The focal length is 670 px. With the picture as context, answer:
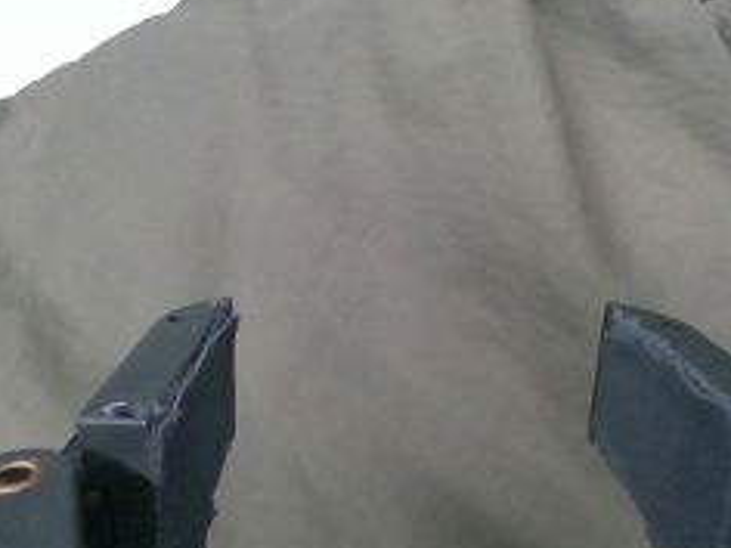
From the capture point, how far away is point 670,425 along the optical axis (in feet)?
0.27

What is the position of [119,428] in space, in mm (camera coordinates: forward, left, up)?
(67, 25, -16)

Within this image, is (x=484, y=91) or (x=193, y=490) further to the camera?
(x=484, y=91)

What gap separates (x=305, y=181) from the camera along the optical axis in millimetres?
190

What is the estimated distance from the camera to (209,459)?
0.275ft

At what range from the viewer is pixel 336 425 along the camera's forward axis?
15.7 centimetres

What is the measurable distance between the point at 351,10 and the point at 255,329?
0.10m

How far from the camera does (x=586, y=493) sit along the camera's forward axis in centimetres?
14.1

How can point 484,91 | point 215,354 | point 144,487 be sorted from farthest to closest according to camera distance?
1. point 484,91
2. point 215,354
3. point 144,487

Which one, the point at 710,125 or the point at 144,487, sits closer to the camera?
the point at 144,487

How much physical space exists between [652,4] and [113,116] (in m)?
0.17

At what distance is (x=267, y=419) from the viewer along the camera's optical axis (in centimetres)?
16.0

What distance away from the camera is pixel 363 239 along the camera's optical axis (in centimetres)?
17.8

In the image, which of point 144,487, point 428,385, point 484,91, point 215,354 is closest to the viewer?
point 144,487

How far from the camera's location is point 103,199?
0.665ft

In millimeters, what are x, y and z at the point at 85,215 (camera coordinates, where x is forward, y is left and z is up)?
(201, 85, 18)

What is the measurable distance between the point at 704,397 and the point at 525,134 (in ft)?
0.39

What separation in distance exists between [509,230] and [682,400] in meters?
0.10

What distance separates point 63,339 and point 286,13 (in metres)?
0.12

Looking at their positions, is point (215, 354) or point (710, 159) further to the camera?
point (710, 159)

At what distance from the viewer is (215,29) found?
23.3 centimetres

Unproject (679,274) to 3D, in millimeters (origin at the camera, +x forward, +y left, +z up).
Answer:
(160, -74, 0)

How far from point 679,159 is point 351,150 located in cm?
8.5
